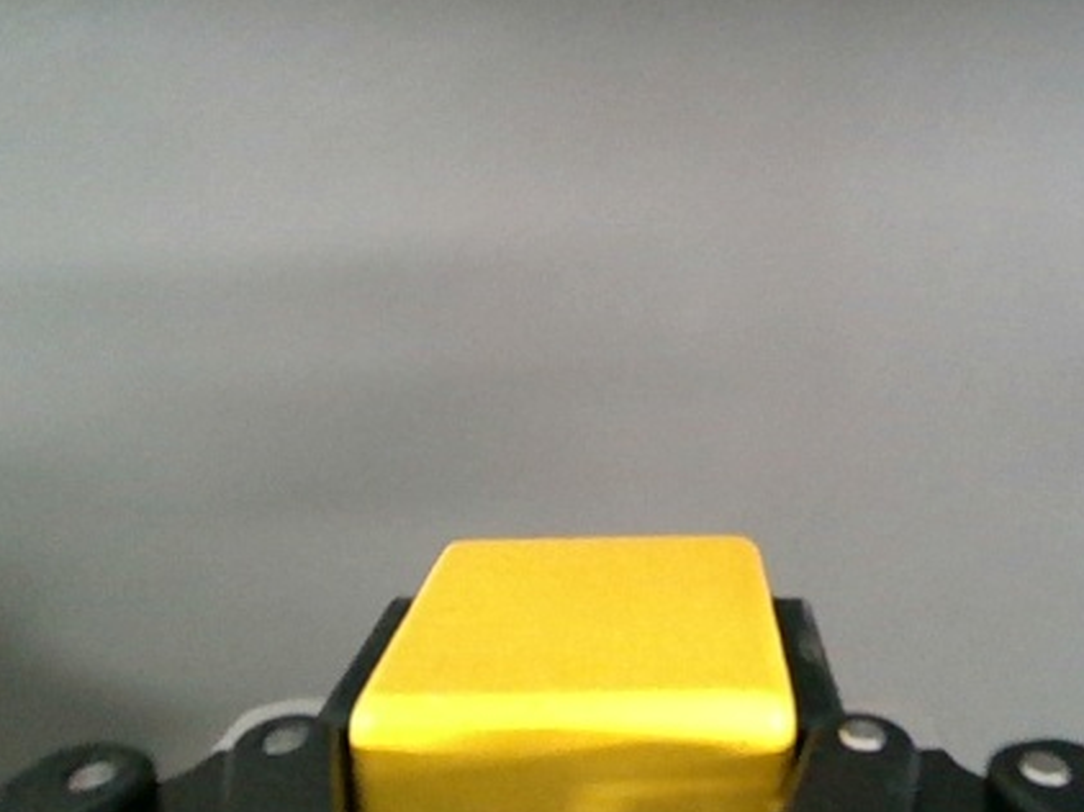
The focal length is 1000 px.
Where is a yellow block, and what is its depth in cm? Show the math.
Location: (576, 718)
Edge pixels: (350, 731), (795, 731)
Apparent size = 795 - 350 = 445 px
Actual size ≈ 4.9 cm
Depth = focal length * actual size / apparent size = 1000 * 4.9 / 445 = 11.0 cm
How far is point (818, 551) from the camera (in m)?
0.484
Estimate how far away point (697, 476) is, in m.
0.478
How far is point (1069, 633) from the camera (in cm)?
48.6
